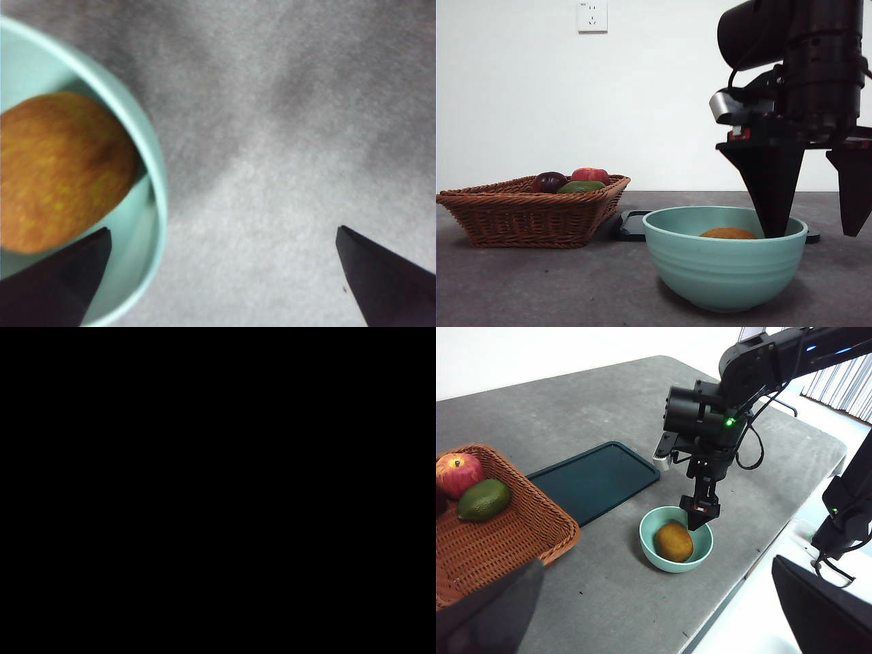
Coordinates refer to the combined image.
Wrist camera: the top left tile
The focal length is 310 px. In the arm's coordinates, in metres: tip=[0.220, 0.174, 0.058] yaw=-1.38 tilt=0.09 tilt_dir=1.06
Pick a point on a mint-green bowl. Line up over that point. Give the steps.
Mint-green bowl: at (158, 191)
Spot straight below the gripper: (230, 197)
Gap right in the image ≈ -0.020 m
Gap up in the image ≈ 0.028 m
Image right, in the arm's axes = (cos(yaw), sin(yaw)) = (cos(-1.38), sin(-1.38)) = (0.190, -0.982)
Image up, in the arm's axes = (-sin(yaw), cos(yaw)) = (0.982, 0.190)
Move = gap right · image right + gap up · image up = -0.020 · (0.190, -0.982) + 0.028 · (0.982, 0.190) = (0.024, 0.025) m
Target = tip + move = (0.220, 0.174) + (0.024, 0.025) = (0.244, 0.199) m
Length of the move = √(0.024² + 0.025²) = 0.035 m
Lined up already (within 0.02 m)? 0.035 ≥ 0.02, so no
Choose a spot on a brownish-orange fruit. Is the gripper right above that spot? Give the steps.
Brownish-orange fruit: at (57, 171)
Spot straight below the gripper: (230, 197)
Gap right in the image ≈ -0.058 m
Gap up in the image ≈ 0.030 m
Image right, in the arm's axes = (cos(yaw), sin(yaw)) = (cos(-1.38), sin(-1.38)) = (0.190, -0.982)
Image up, in the arm's axes = (-sin(yaw), cos(yaw)) = (0.982, 0.190)
Move = gap right · image right + gap up · image up = -0.058 · (0.190, -0.982) + 0.030 · (0.982, 0.190) = (0.018, 0.063) m
Target = tip + move = (0.220, 0.174) + (0.018, 0.063) = (0.238, 0.237) m
Length of the move = √(0.018² + 0.063²) = 0.066 m
Lined up (within 0.02 m)? 0.066 ≥ 0.02, so no
